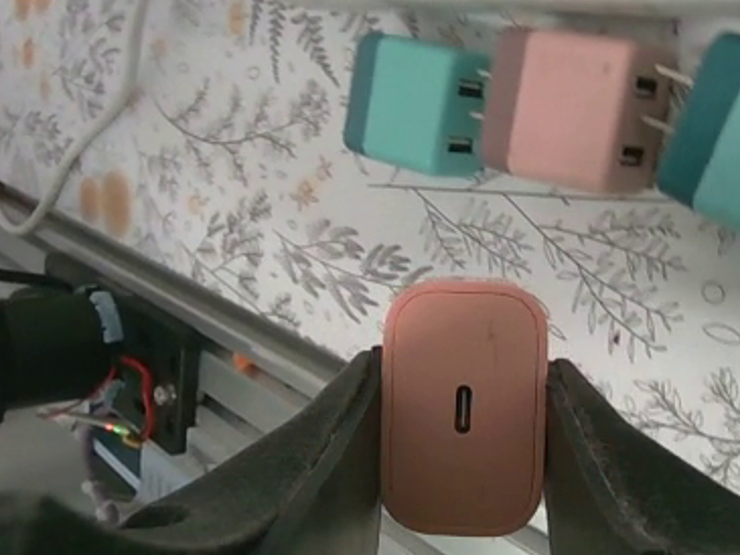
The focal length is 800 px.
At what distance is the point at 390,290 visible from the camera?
30.6cm

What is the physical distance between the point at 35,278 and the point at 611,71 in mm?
411

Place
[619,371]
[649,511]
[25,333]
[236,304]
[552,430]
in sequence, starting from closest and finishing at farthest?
1. [649,511]
2. [552,430]
3. [619,371]
4. [236,304]
5. [25,333]

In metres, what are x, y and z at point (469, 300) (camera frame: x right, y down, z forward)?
(0.016, 0.004, 0.129)

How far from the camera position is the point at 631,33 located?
0.218m

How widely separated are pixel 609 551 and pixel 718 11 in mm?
150

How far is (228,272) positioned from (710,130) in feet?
0.886

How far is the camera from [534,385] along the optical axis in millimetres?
128

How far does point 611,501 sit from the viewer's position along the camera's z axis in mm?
79

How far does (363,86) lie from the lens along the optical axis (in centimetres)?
26.7

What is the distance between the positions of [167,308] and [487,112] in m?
0.273

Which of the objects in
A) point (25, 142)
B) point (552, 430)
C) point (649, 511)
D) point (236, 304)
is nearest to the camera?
point (649, 511)

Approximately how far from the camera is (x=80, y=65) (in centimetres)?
52.4

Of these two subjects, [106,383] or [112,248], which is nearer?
[106,383]

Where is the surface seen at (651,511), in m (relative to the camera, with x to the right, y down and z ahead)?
(0.027, 0.023, 0.075)

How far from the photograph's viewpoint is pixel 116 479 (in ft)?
1.716

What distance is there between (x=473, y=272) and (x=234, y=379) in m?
0.175

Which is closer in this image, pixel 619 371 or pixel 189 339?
pixel 619 371

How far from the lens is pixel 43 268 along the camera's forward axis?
23.63 inches

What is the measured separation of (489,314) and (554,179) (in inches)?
3.72

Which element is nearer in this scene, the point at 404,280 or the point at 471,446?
the point at 471,446

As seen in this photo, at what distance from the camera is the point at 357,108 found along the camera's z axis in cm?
27.1

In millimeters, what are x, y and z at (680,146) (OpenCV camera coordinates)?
(73, -31, 180)
